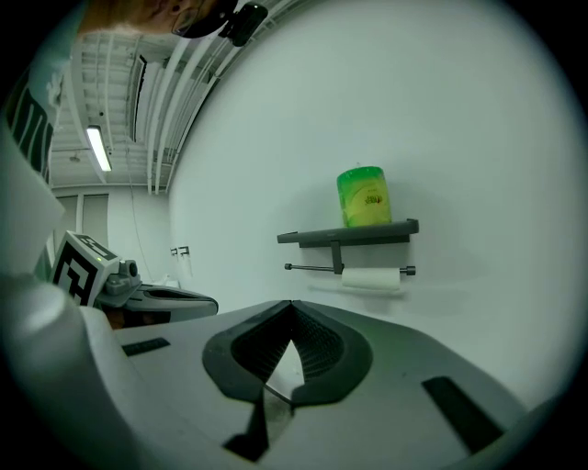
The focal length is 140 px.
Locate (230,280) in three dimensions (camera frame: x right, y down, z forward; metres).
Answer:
(-0.343, 0.266, 0.708)

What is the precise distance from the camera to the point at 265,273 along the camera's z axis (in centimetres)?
51.5

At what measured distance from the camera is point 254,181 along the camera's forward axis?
1.683 feet

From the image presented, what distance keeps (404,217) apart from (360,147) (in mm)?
185

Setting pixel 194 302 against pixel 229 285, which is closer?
pixel 194 302

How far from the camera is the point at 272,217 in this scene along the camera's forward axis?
465mm

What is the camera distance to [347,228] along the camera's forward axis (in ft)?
0.737

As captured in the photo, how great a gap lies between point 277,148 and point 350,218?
0.364 meters

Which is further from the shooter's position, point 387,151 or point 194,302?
point 387,151

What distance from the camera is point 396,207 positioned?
0.799 feet

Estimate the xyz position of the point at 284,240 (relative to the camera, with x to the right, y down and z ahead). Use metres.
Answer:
(-0.017, 0.017, 0.311)

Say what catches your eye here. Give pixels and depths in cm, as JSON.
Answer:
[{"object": "green roll", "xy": [363, 196], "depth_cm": 20.7}]

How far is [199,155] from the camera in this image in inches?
37.37

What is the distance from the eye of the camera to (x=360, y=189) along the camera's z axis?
20.7 centimetres

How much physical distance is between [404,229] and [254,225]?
0.473m

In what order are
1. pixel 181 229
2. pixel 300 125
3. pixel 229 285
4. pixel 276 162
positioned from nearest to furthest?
1. pixel 300 125
2. pixel 276 162
3. pixel 229 285
4. pixel 181 229

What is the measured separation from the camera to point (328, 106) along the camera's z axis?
0.990 ft

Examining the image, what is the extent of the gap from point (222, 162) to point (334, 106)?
0.632 metres
